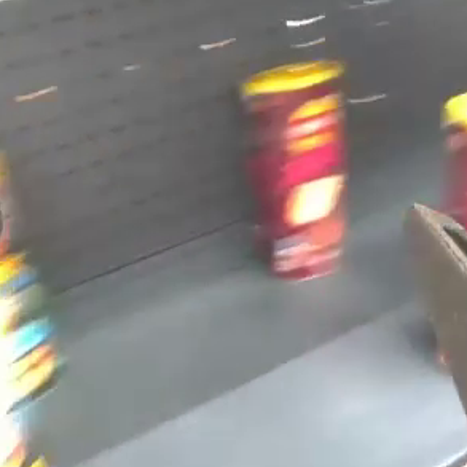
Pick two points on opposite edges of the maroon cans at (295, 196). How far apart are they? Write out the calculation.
Real size ≈ 21.1 cm
Edges: (291, 65), (299, 280)
Apparent size = √((299 - 291)² + (280 - 65)²) = 215 px
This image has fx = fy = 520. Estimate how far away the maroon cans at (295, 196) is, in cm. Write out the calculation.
Distance from the camera = focal length · real size / apparent size = 520 · 21.1 / 215 = 51.0 cm
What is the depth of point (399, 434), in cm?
36.5
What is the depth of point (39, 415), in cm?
43.7
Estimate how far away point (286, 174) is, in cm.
48.3
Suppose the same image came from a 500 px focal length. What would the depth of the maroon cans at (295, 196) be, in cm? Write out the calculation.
Distance from the camera = focal length · real size / apparent size = 500 · 21.1 / 215 = 49.1 cm
